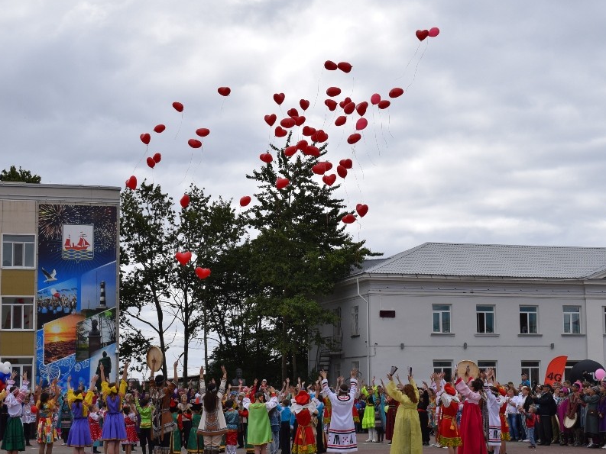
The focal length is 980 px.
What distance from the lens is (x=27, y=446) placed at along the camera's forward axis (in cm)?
3126

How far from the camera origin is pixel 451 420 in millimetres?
21384

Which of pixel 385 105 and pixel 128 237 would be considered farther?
pixel 128 237

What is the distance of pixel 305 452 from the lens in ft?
67.8

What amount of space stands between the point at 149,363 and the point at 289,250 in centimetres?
2799

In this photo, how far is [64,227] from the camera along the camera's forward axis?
48902 millimetres

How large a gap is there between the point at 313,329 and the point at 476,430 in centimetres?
3242

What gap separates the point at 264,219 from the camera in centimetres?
5596

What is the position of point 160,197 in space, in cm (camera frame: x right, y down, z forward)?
(-844, -176, 5820)

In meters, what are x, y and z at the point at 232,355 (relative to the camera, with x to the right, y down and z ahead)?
(-4.34, 7.97, 60.70)

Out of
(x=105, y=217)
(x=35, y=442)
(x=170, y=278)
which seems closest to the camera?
(x=35, y=442)

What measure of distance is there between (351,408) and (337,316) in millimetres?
32279

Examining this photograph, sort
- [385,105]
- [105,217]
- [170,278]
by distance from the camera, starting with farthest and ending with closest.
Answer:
[170,278] → [105,217] → [385,105]

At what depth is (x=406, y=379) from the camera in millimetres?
50437

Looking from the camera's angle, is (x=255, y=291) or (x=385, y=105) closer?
(x=385, y=105)

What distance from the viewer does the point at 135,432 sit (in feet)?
87.3

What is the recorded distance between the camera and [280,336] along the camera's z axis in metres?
52.4

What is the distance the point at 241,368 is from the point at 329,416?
3306cm

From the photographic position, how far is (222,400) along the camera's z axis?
26764 millimetres

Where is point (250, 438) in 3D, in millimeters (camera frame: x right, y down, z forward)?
(-1168, 4688, 21772)

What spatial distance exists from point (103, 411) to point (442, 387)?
26.5 feet

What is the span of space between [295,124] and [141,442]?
10.4 metres

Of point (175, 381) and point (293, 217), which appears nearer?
point (175, 381)
